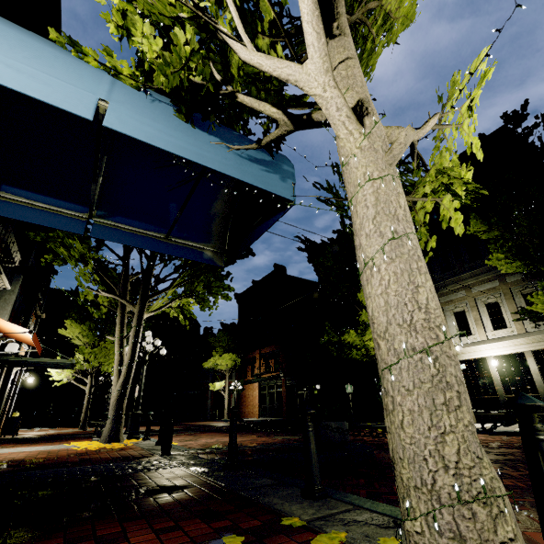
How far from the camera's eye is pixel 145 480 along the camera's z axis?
396 cm

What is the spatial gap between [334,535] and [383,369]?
1.60m

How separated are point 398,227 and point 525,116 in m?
12.5

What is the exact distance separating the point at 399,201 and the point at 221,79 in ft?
5.99

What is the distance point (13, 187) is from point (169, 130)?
2400 mm

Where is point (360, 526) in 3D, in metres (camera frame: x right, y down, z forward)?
(0.67, 1.92, 2.19)

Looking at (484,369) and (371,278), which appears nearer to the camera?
(371,278)

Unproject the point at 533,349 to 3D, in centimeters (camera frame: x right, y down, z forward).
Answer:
(1160, 345, 1311)

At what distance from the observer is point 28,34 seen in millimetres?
2440

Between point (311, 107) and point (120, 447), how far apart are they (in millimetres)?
9184

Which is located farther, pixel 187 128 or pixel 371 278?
pixel 187 128

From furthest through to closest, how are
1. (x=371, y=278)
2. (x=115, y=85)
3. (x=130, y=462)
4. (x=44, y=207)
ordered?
(x=130, y=462), (x=44, y=207), (x=115, y=85), (x=371, y=278)

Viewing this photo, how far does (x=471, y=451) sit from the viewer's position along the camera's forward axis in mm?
1026

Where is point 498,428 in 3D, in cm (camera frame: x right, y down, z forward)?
(833, 577, 1080)

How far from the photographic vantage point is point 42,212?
145 inches

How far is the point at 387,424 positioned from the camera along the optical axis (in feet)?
4.02

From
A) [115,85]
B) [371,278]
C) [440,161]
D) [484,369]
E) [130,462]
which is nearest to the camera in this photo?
[371,278]

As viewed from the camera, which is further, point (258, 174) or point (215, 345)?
point (215, 345)

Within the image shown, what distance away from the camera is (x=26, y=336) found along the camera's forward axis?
921cm

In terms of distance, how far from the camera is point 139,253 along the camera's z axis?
924cm

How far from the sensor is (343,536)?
6.52 feet

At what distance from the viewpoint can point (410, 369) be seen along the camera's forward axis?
118 cm

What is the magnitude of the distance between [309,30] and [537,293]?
38.5 feet
